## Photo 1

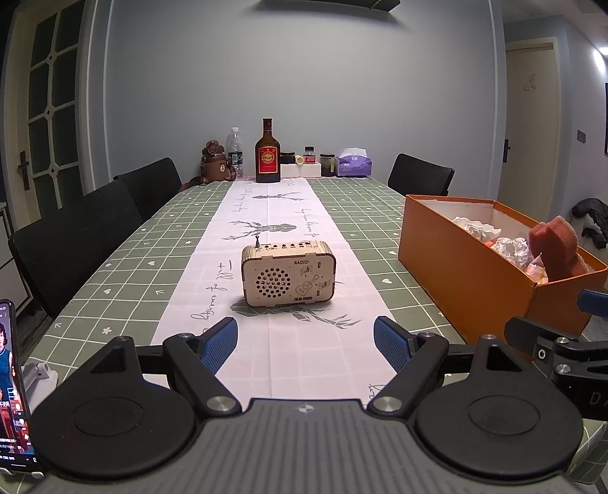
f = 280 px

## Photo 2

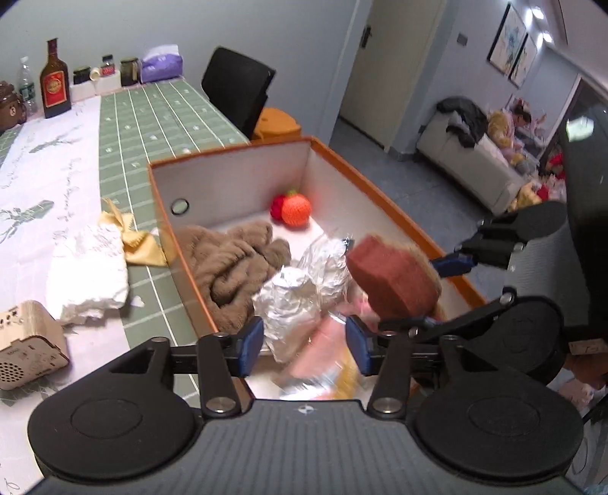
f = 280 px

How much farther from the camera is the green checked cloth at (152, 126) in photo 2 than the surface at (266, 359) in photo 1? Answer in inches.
9.8 inches
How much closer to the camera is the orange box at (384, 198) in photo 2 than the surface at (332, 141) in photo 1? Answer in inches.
36.1 inches
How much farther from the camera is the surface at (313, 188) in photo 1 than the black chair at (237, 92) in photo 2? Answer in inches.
14.2 inches
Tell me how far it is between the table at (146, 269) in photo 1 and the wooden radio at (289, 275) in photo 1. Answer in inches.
approx. 11.0 inches
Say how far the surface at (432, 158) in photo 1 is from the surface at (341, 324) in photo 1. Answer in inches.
approx. 50.5 inches
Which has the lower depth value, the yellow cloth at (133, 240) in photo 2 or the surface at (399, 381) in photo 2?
the surface at (399, 381) in photo 2
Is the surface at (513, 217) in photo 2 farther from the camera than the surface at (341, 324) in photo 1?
no
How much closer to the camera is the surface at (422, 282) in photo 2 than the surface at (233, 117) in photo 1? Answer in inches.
36.6 inches
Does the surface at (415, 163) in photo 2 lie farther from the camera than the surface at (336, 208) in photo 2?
yes
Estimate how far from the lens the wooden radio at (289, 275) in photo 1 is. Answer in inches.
approx. 13.6 inches
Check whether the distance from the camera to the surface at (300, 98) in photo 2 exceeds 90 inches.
no
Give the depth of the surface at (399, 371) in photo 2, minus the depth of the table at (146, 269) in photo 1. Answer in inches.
-14.5 inches
